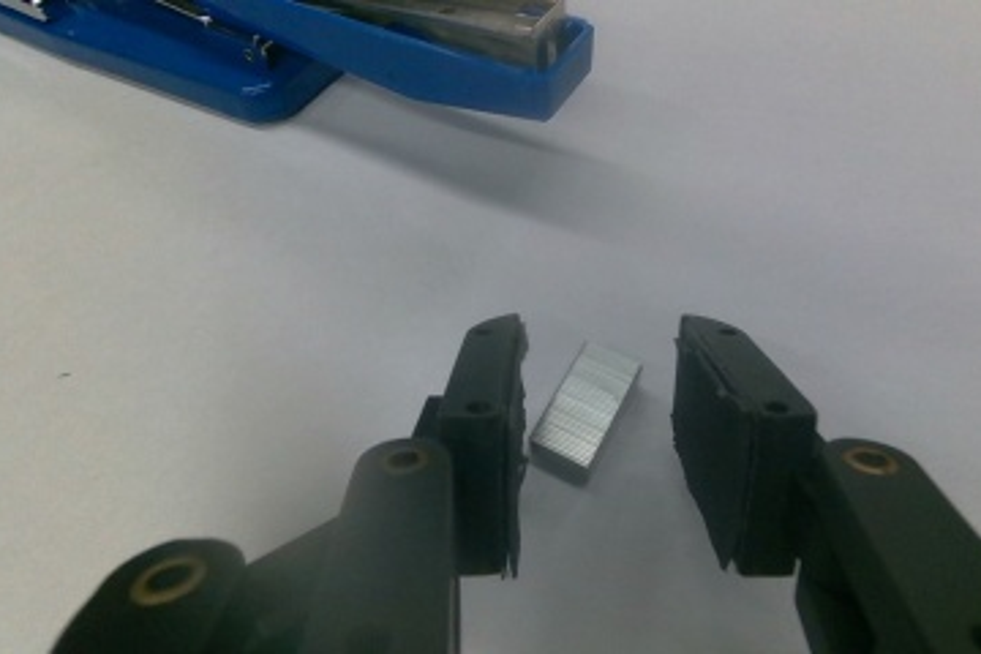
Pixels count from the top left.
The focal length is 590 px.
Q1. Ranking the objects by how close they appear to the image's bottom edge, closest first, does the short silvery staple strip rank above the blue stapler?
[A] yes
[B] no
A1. A

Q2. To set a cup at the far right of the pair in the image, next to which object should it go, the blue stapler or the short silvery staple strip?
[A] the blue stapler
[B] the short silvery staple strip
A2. B

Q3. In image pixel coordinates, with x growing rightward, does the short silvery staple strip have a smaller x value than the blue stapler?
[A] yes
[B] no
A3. B

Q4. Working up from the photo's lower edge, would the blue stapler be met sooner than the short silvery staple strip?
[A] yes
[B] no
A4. B

